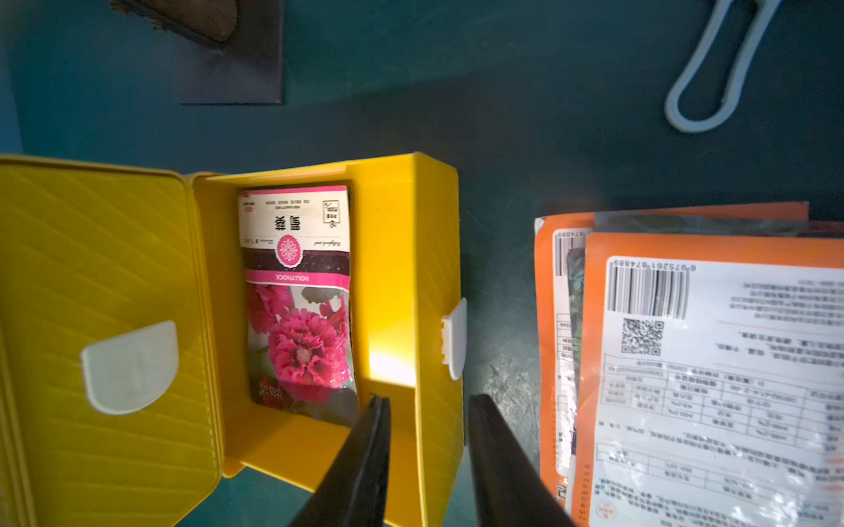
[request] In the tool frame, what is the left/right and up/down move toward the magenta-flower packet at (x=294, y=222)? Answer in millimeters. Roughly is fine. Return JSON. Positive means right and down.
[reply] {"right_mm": -97, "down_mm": -11}
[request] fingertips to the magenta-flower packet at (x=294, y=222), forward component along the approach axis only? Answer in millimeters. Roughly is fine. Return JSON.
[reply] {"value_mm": 137}
